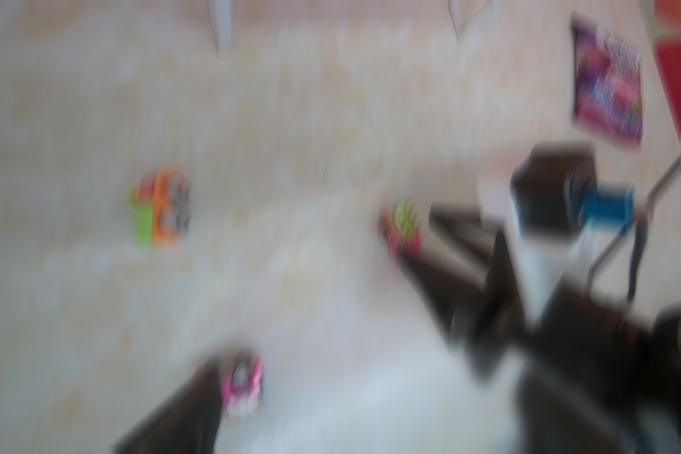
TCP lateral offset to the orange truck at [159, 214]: Left by 15.1 centimetres.
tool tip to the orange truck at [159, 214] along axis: 13.8 centimetres.
